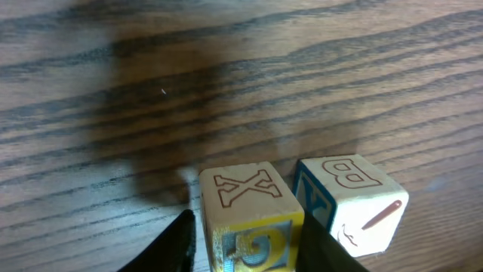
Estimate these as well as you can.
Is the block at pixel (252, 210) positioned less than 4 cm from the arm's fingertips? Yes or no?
yes
